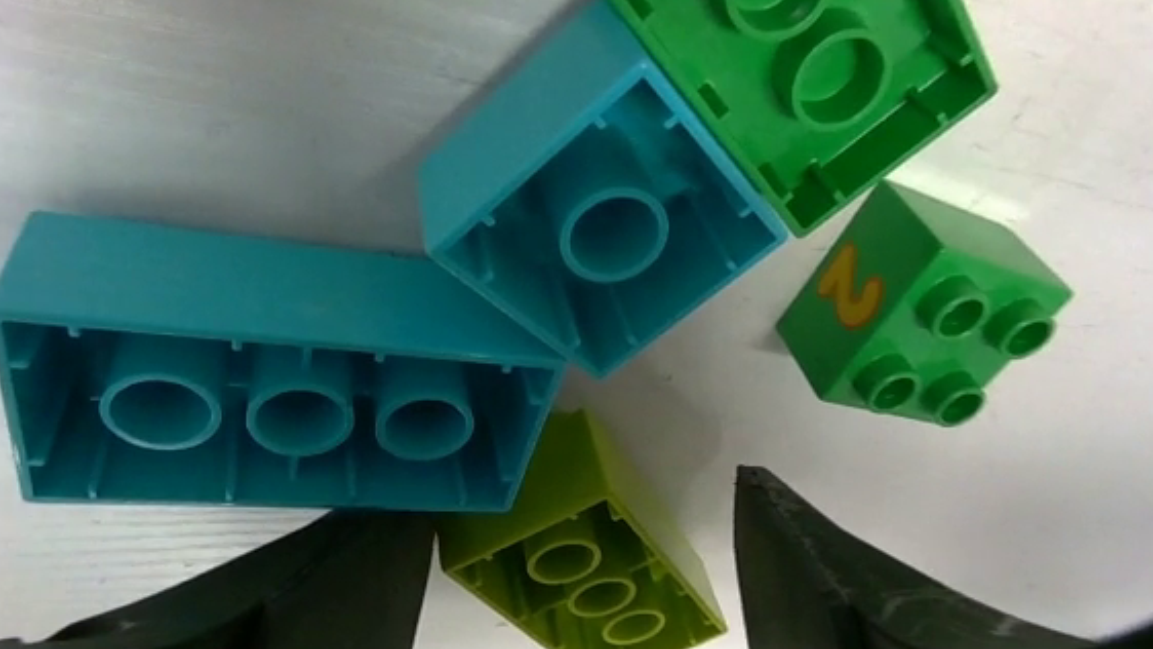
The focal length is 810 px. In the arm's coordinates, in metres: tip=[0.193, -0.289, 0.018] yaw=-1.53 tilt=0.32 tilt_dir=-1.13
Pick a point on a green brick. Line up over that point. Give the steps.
Green brick: pixel (932, 296)
Going straight down, the gripper lands at: (579, 482)
Offset right in the image ≈ 0.051 m
Offset up in the image ≈ 0.043 m
Image right, in the arm's axes = (cos(yaw), sin(yaw)) = (cos(-1.53), sin(-1.53)) = (0.041, -0.999)
Image up, in the arm's axes = (-sin(yaw), cos(yaw)) = (0.999, 0.041)
Move = offset right · image right + offset up · image up = 0.051 · (0.041, -0.999) + 0.043 · (0.999, 0.041) = (0.045, -0.049) m
Goal = tip + move = (0.193, -0.289) + (0.045, -0.049) = (0.238, -0.338) m
Length of the move = √(0.045² + (-0.049)²) = 0.067 m
Lined up already (within 0.02 m)? 0.067 ≥ 0.02, so no
